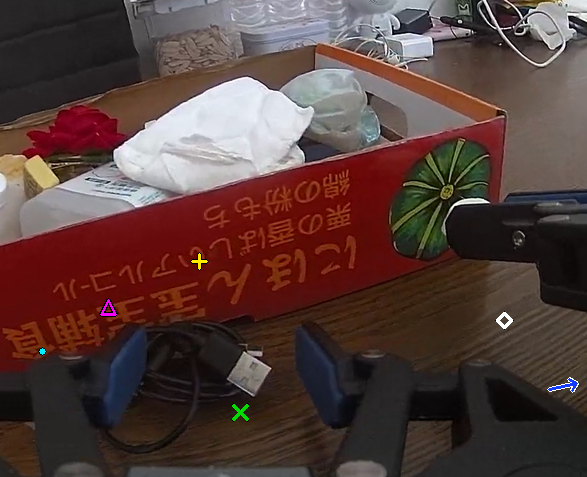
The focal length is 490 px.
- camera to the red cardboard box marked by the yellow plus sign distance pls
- 18.4 centimeters
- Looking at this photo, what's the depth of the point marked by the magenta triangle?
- 18.0 centimeters
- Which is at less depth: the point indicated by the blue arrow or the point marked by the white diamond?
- the point indicated by the blue arrow
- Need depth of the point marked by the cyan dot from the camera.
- 18.1 centimeters
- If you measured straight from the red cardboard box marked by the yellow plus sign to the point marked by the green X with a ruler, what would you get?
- 6.0 centimeters
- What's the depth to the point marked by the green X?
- 17.3 centimeters
